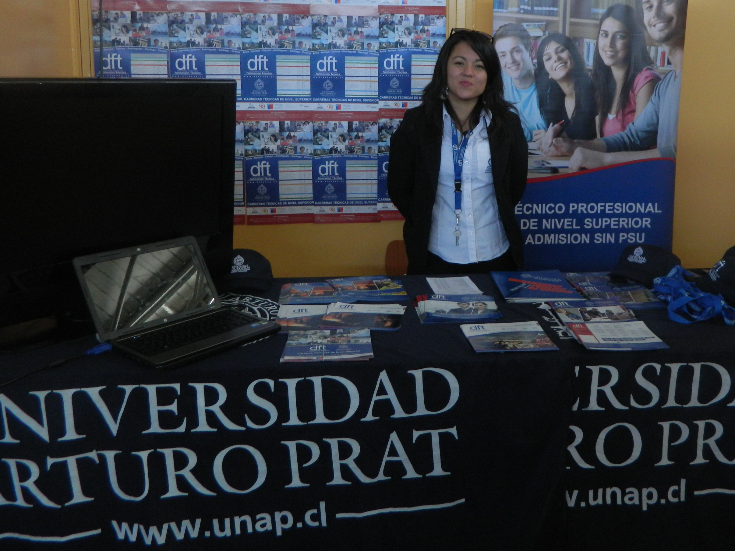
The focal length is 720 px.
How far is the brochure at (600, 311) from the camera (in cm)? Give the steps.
Endpoints: (556, 314), (631, 310)
Physical span ≈ 21.1 cm
Span in the image = √((631 − 556)² + (314 − 310)²) = 75 px
Distance = focal length × physical span / span in the image = 720 × 21.1 / 75 = 202.6 cm
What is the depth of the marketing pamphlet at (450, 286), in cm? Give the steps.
Endpoints: (426, 278), (482, 293)
Physical span ≈ 18.9 cm
Span in the image = √((482 − 426)² + (293 − 278)²) = 58 px
Distance = focal length × physical span / span in the image = 720 × 18.9 / 58 = 234.6 cm
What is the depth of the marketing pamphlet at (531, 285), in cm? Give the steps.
Endpoints: (491, 272), (583, 299)
Physical span ≈ 29.2 cm
Span in the image = √((583 − 491)² + (299 − 272)²) = 96 px
Distance = focal length × physical span / span in the image = 720 × 29.2 / 96 = 219.0 cm
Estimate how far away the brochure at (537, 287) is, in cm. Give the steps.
Endpoints: (490, 272), (583, 298)
Physical span ≈ 29.3 cm
Span in the image = √((583 − 490)² + (298 − 272)²) = 97 px
Distance = focal length × physical span / span in the image = 720 × 29.3 / 97 = 217.5 cm
